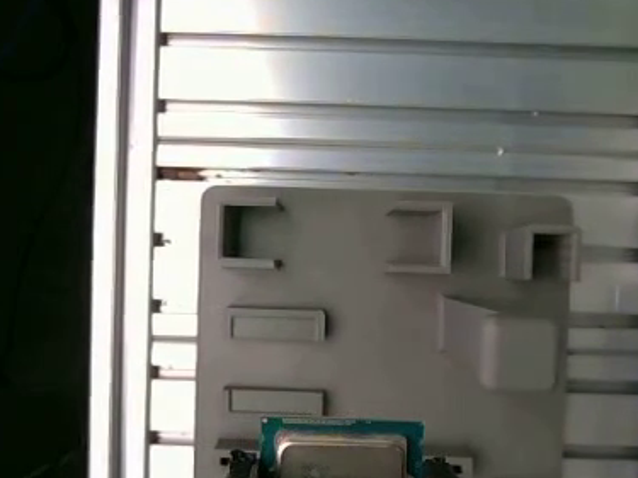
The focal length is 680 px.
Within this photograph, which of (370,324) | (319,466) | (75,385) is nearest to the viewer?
(319,466)

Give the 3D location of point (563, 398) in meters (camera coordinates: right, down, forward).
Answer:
(0.145, 0.095, 0.395)

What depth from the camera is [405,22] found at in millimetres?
407

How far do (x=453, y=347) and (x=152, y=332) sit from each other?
0.179 m

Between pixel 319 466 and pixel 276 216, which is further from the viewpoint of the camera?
pixel 276 216

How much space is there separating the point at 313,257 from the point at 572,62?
193mm

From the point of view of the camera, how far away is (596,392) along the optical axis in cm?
39.9

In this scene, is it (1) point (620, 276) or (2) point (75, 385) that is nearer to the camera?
(1) point (620, 276)

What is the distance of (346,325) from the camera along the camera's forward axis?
395mm

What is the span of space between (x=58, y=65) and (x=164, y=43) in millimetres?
947

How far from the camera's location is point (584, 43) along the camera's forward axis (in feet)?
1.330

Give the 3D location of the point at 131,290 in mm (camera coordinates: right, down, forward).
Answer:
(-113, 31, 405)

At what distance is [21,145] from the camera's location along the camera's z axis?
4.089 feet

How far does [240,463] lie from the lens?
5.79 inches

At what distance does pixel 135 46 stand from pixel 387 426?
32.5 centimetres

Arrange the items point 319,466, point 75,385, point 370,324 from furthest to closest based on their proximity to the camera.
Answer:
point 75,385
point 370,324
point 319,466

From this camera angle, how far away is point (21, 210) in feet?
4.081

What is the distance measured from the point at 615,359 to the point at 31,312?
110.6cm

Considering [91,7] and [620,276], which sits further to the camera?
[91,7]

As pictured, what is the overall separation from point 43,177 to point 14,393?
0.408 meters

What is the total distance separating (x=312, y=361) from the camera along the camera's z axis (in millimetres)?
394

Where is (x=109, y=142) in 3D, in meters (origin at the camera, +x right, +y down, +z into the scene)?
(-0.125, -0.057, 0.404)

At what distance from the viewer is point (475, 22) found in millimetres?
406
